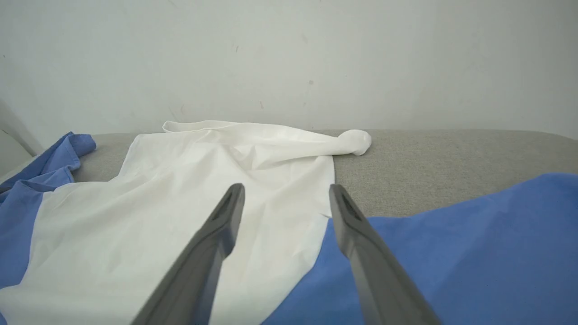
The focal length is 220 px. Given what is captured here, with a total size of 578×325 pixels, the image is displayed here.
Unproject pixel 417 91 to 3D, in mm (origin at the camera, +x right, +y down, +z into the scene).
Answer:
(266, -144, 450)

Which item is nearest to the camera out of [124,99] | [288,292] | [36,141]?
[288,292]

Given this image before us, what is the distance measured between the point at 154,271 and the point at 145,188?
0.109m

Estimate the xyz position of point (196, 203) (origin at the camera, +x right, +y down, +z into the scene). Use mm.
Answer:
(-101, 46, 248)

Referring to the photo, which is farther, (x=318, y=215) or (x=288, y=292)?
(x=318, y=215)

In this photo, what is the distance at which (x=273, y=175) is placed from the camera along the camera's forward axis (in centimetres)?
27.1

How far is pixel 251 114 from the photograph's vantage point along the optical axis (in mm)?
567

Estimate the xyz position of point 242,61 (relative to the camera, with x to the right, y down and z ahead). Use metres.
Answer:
(-0.099, -0.222, 0.487)

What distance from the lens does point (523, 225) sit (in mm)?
183

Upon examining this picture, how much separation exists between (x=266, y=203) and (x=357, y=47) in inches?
14.34

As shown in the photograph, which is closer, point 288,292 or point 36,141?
point 288,292

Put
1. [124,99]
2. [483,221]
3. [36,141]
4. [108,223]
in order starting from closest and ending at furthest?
[483,221] < [108,223] < [124,99] < [36,141]

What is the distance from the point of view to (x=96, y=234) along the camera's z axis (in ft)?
0.755

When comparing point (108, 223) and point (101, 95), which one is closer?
point (108, 223)

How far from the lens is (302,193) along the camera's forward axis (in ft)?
0.785

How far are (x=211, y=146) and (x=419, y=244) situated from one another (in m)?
0.248

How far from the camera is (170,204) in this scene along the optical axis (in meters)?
0.249

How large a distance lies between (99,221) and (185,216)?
0.097 meters

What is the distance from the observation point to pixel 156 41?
49.8 centimetres

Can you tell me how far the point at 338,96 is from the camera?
0.492m

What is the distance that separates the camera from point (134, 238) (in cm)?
22.1

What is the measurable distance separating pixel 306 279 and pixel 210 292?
97mm

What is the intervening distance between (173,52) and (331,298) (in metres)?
0.577
